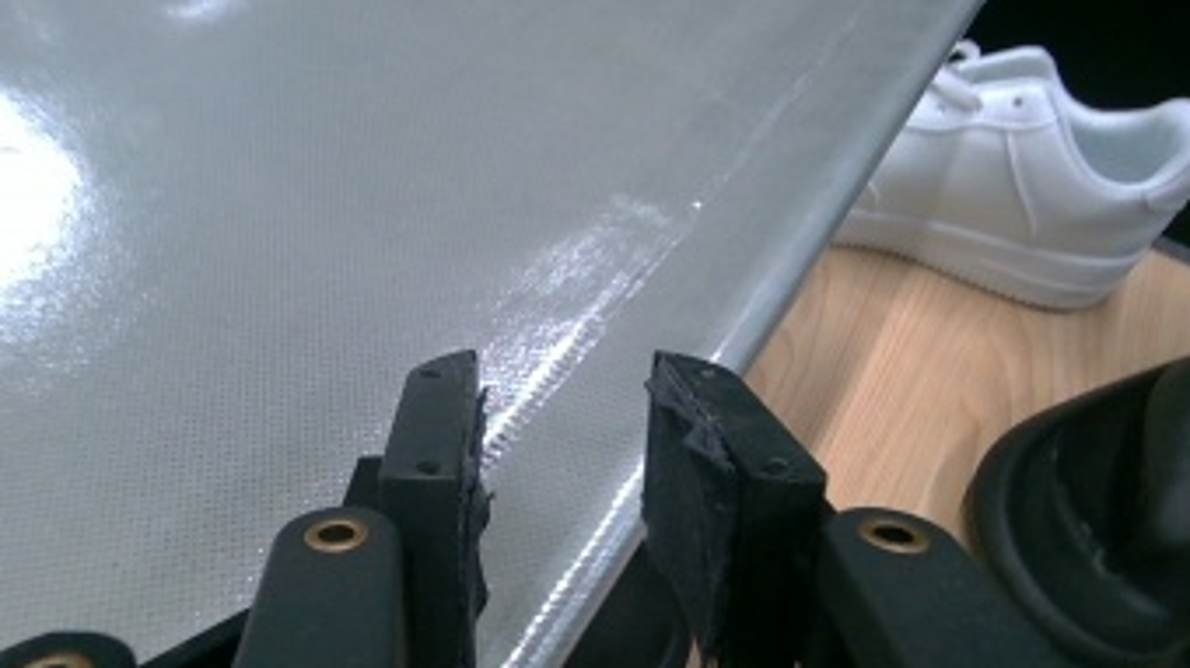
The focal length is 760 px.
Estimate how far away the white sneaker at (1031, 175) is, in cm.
38.5
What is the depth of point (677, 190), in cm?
17.9
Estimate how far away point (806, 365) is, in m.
0.40
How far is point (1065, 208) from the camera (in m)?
0.39
